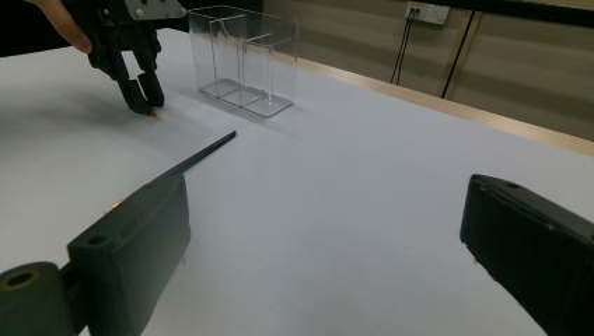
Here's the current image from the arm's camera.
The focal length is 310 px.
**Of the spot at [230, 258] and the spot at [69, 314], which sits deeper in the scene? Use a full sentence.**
Depth comparison of the spot at [230, 258] and the spot at [69, 314]: the farther is the spot at [230, 258].

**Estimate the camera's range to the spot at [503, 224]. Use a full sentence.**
Seen from the camera, the spot at [503, 224] lies at a depth of 7.3 centimeters.

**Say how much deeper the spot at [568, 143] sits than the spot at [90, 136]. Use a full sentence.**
Relative to the spot at [90, 136], the spot at [568, 143] is further back by 8.0 centimeters.

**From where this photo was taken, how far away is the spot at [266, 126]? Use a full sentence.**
The z-distance from the camera to the spot at [266, 126] is 34.7 centimeters.

